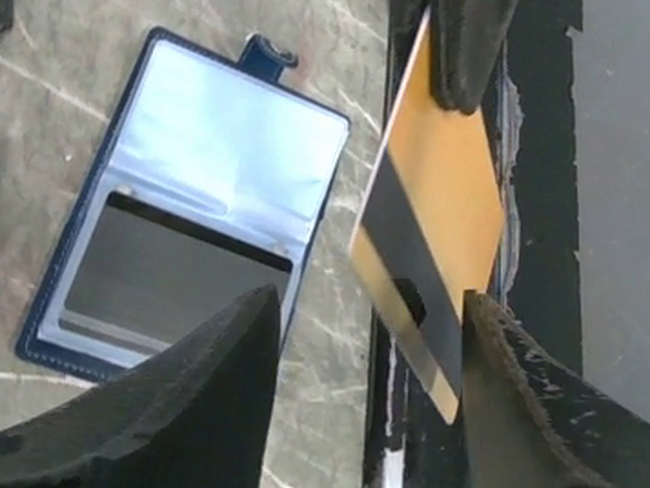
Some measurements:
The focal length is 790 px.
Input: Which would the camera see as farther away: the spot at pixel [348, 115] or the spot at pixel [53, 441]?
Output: The spot at pixel [348, 115].
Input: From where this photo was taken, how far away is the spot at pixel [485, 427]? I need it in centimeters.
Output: 9.3 cm.
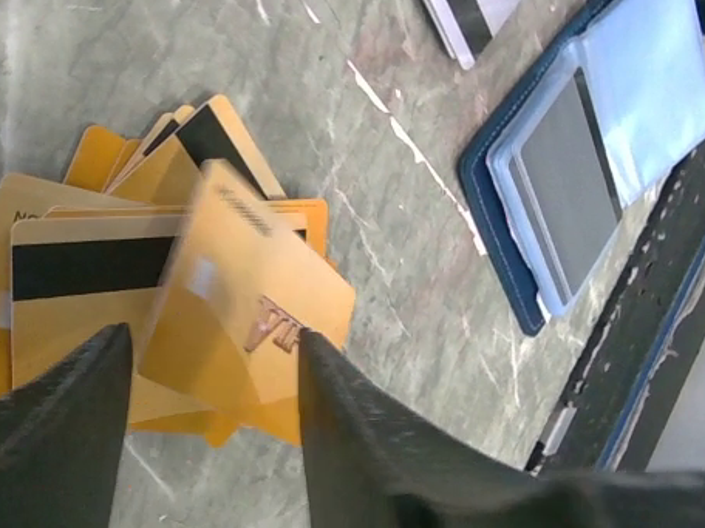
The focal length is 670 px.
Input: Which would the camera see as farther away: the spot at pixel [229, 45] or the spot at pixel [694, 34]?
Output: The spot at pixel [694, 34].
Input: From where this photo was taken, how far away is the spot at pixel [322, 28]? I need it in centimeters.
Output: 20.3 cm.
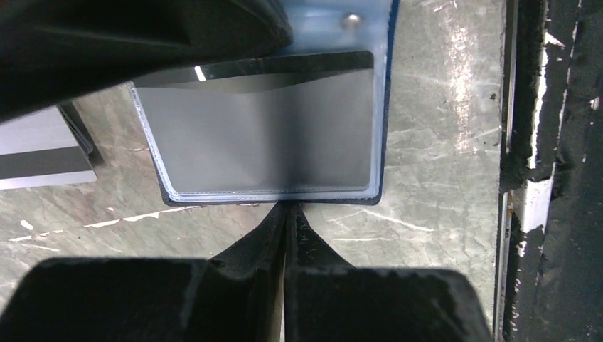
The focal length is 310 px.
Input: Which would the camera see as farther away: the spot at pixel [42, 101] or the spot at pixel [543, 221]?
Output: The spot at pixel [543, 221].
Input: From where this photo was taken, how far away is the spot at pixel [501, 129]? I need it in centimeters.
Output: 12.3 cm.
